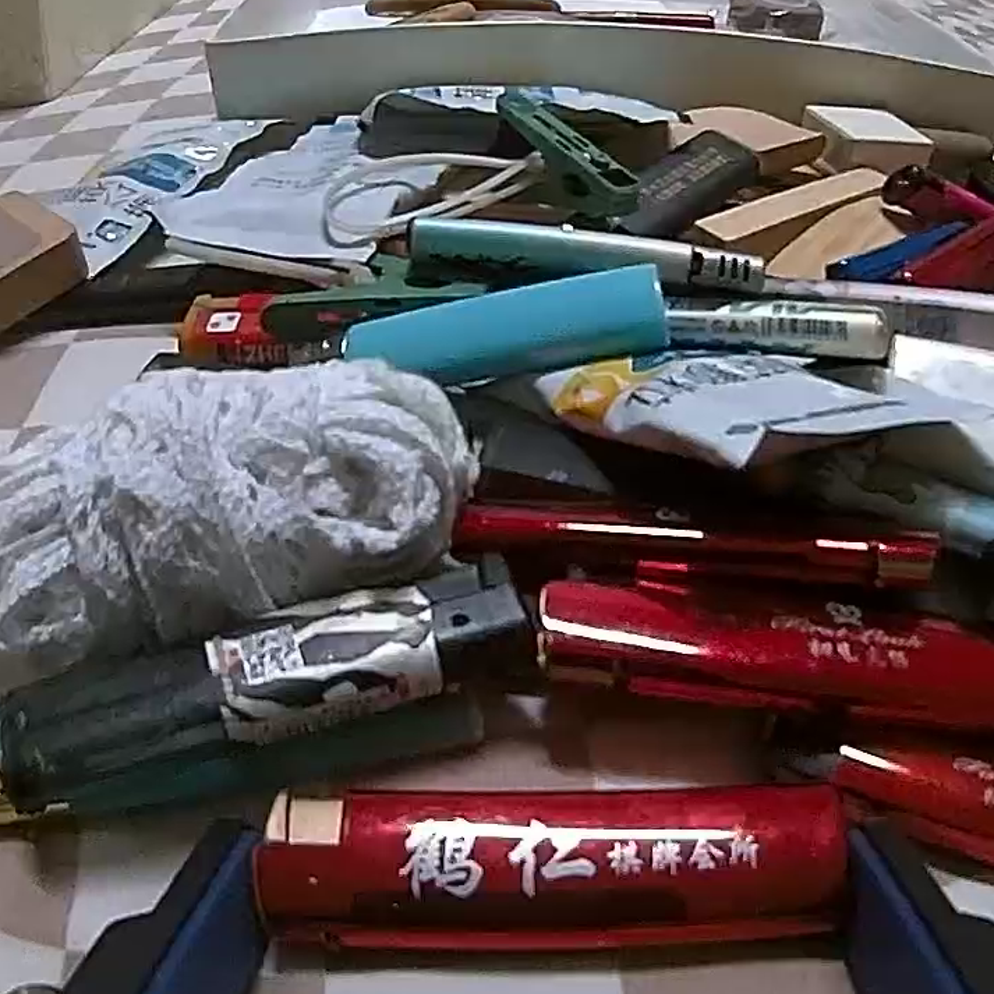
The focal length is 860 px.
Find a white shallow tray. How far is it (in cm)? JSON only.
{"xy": [293, 52], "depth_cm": 23.8}
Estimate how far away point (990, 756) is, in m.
0.119
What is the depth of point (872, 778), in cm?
11.8
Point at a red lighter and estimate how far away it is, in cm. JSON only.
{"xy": [720, 863], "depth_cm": 10.5}
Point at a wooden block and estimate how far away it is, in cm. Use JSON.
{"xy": [759, 229], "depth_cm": 21.1}
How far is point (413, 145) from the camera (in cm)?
21.7
